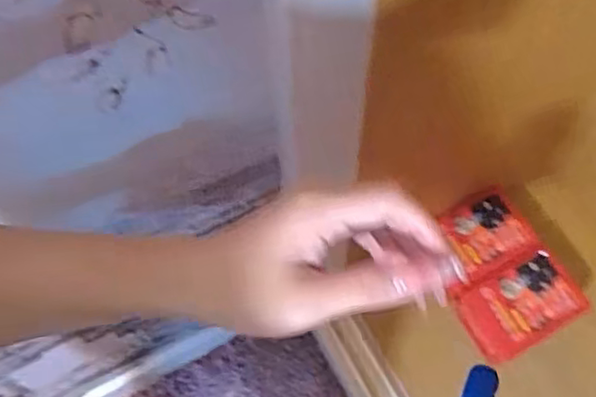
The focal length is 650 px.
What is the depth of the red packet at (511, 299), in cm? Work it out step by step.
Edges: (468, 335), (571, 273)
Physical size ≈ 21.3 cm
Apparent size = √((571 − 468)² + (335 − 273)²) = 120 px
Distance = focal length × physical size ÷ apparent size = 650 × 21.3 ÷ 120 = 115.4 cm
